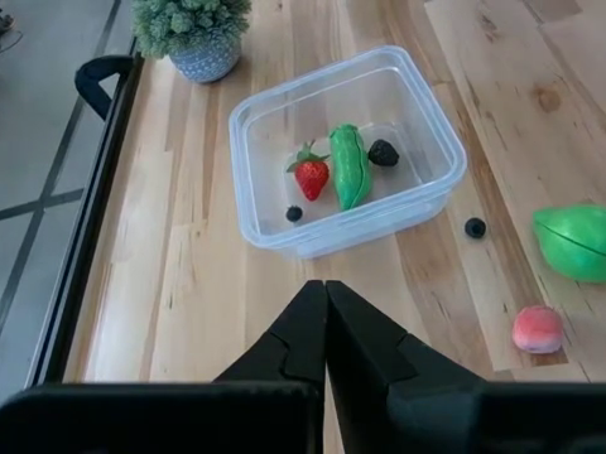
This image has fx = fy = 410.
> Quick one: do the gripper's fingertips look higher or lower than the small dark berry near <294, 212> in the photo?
Lower.
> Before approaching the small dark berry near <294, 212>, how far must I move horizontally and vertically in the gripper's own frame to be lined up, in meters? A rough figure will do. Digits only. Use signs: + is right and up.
[-0.01, -0.06]
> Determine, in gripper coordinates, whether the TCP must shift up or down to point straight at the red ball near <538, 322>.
down
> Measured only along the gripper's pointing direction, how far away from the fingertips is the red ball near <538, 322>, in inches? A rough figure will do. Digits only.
5
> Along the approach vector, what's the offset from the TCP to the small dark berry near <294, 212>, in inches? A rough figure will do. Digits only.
10
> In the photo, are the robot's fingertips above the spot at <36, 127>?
No.
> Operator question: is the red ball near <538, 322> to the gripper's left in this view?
No.
